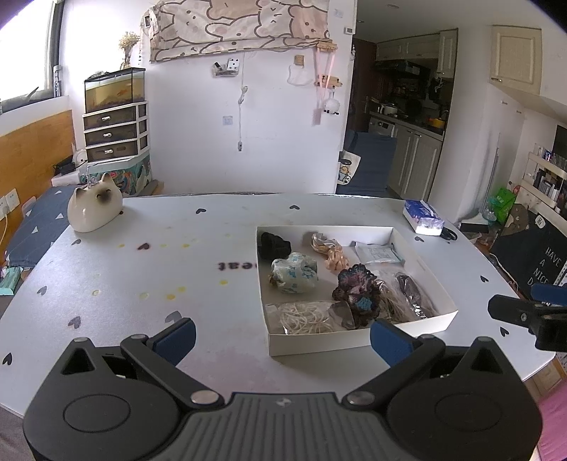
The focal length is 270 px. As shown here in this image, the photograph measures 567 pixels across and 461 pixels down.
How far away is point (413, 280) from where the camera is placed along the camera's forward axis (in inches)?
19.48

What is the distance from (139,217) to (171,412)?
701 millimetres

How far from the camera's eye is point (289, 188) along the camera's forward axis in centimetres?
161.0

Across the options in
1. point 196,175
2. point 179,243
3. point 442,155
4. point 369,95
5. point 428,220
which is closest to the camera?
point 179,243

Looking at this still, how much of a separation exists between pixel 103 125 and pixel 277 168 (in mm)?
1042

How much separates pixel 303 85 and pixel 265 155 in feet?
1.551

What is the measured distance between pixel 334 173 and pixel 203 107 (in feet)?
2.914

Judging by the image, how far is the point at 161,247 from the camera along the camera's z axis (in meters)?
0.537

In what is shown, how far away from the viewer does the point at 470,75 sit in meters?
1.260

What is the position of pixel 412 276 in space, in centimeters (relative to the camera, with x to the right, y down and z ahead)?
(27.0, 3.5, 50.3)

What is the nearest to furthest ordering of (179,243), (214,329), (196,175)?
(214,329) → (179,243) → (196,175)

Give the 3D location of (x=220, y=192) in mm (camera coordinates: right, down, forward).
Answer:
(-386, -409, 1570)

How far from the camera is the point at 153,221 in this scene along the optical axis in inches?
24.66

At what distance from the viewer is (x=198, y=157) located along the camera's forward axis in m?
1.420

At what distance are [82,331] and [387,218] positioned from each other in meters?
0.782

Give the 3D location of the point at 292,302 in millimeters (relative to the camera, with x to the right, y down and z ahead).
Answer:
(16, 71, 432)

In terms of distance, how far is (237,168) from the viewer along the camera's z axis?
149.2 centimetres

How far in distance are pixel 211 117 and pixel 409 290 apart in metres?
1.350

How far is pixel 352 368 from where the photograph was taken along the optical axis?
0.338 metres

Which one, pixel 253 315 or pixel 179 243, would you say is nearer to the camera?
pixel 253 315

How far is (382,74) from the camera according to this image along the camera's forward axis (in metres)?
2.817

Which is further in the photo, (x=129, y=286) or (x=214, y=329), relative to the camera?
(x=129, y=286)
